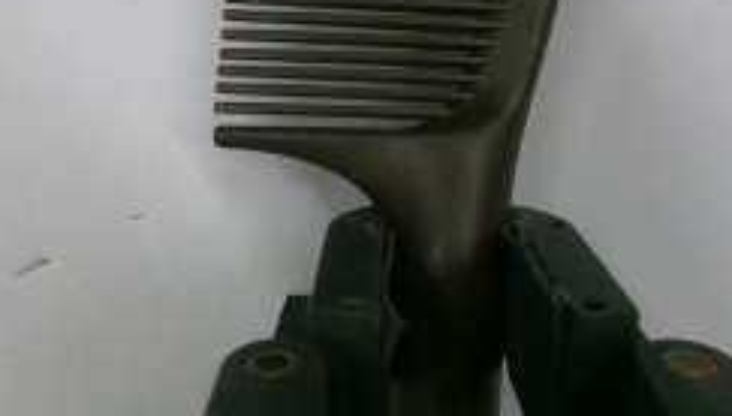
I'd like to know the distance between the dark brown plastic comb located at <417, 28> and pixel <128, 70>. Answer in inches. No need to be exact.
2
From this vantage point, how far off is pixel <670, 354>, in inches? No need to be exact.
3
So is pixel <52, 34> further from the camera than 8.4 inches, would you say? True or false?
false
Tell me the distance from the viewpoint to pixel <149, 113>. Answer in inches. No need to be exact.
4
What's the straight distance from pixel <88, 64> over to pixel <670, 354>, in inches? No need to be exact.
4
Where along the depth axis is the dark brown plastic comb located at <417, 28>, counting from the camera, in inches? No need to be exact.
4
